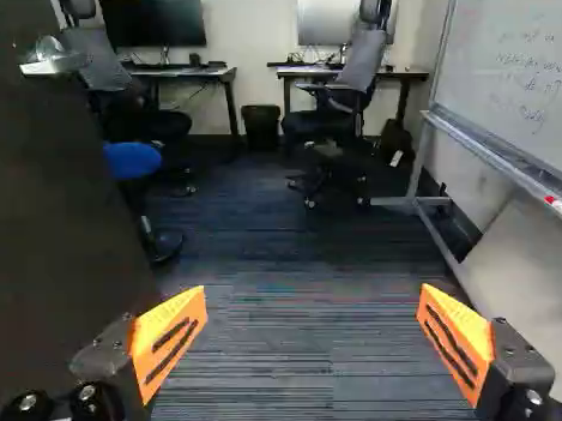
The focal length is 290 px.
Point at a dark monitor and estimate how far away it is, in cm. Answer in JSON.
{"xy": [139, 20], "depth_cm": 237.0}
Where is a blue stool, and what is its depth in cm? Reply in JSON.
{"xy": [133, 161], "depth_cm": 124.2}
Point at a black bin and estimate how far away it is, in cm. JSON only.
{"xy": [261, 119], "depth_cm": 281.7}
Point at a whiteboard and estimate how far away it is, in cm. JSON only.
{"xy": [560, 65], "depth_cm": 77.4}
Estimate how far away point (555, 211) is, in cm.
72.2
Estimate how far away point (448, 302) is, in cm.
15.3
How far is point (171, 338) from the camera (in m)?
0.151
